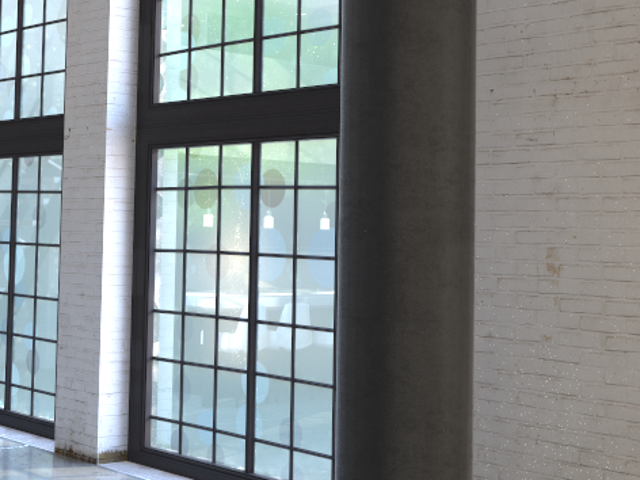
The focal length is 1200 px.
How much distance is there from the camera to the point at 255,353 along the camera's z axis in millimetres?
7644

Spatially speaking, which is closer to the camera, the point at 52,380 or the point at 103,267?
the point at 103,267

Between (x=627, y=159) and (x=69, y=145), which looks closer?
(x=627, y=159)

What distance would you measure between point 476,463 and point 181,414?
274cm

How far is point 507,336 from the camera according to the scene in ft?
19.3

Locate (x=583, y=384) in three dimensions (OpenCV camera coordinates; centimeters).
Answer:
(117, 64, 560)

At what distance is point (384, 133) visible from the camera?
4550 mm

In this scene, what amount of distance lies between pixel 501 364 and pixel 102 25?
13.2 ft

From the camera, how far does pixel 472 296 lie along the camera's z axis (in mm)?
4702

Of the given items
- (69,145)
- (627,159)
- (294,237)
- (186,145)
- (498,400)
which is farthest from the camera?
(69,145)

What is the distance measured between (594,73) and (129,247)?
400cm

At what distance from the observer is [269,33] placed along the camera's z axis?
759 centimetres

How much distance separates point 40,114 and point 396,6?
18.4ft

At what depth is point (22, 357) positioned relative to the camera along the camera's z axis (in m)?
9.68

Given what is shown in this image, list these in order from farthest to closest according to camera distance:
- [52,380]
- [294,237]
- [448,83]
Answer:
1. [52,380]
2. [294,237]
3. [448,83]

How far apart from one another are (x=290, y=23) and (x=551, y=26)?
7.13 feet

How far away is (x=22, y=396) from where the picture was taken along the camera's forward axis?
381 inches

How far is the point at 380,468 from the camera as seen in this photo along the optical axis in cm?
456

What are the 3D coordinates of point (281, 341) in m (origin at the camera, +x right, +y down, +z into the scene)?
(-0.24, 0.62, 7.49)

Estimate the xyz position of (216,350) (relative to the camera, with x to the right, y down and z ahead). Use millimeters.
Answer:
(-682, 721, 7918)

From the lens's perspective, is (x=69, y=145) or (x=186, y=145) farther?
(x=69, y=145)

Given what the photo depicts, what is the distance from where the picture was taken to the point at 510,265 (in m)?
5.87

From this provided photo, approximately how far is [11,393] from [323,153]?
13.2ft
